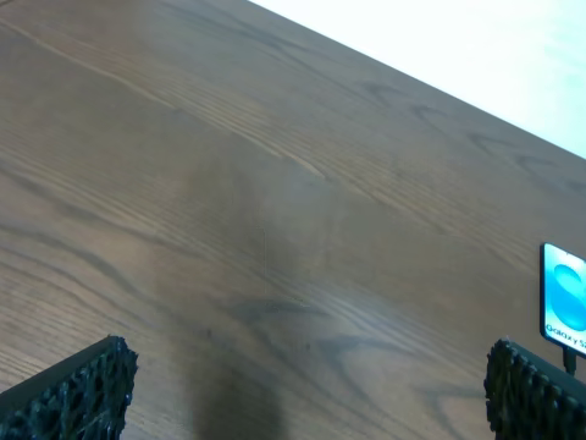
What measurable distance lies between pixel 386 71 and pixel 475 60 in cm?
15.2

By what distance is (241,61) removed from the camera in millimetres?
623

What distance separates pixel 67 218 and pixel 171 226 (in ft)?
0.324

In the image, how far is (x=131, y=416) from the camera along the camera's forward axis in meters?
0.323

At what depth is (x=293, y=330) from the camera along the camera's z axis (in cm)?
39.5

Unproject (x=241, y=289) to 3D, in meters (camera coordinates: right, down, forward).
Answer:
(-0.052, 0.070, 0.407)

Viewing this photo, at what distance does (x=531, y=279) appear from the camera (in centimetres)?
51.0

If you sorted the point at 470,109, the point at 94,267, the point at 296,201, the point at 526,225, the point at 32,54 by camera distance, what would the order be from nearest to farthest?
1. the point at 94,267
2. the point at 296,201
3. the point at 32,54
4. the point at 526,225
5. the point at 470,109

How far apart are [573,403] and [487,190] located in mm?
593

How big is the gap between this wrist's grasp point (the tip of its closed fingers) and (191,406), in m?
0.284

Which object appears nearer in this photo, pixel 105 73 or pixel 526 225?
pixel 105 73

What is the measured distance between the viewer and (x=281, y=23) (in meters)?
0.717

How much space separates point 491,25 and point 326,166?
372 mm

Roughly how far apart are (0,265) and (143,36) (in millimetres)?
394

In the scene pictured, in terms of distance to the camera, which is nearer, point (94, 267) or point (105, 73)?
point (94, 267)

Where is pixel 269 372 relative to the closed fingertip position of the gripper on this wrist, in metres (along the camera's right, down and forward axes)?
(-0.026, 0.106, 0.271)

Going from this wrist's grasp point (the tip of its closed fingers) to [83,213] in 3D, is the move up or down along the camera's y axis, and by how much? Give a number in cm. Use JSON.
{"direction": "up", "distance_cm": 4.1}

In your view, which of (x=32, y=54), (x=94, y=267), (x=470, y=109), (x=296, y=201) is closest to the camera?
(x=94, y=267)

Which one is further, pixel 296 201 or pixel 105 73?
pixel 105 73

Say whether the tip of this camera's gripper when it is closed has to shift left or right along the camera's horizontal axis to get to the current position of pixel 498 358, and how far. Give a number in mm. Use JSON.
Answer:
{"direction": "right", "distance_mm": 43}

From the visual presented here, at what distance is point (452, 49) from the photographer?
66.0 cm

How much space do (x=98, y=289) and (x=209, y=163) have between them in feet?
0.634

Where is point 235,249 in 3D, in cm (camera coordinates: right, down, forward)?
(-6.2, 3.2, 43.0)

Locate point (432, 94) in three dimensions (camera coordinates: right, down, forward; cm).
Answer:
(25.4, -22.8, 70.7)

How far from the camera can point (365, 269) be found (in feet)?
1.497

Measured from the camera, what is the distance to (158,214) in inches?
17.03

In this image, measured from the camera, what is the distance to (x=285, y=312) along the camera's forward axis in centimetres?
40.4
